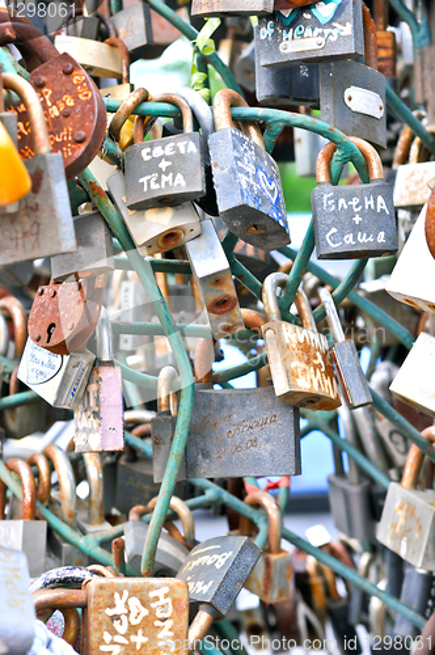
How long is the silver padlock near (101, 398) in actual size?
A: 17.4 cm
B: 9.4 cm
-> B
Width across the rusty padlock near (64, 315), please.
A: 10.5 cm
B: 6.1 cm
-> B
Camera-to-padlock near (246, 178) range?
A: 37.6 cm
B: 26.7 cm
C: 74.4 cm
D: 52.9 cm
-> C
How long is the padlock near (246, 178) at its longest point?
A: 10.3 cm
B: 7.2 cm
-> A
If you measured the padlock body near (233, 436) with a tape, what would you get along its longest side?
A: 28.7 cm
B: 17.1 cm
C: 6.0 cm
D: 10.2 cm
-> D
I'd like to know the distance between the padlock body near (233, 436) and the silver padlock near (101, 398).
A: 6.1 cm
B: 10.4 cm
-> B
